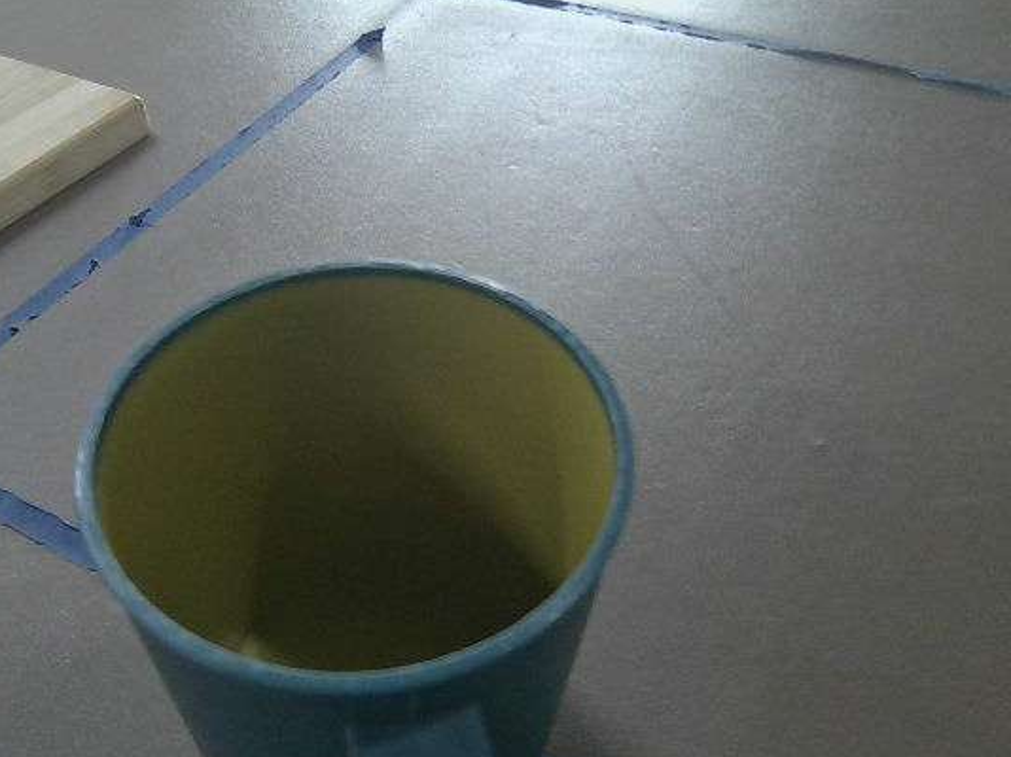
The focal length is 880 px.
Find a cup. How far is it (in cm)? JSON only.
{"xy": [381, 430], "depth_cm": 17.4}
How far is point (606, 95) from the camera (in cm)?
40.7
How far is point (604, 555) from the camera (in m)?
0.118
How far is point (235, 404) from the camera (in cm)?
16.0
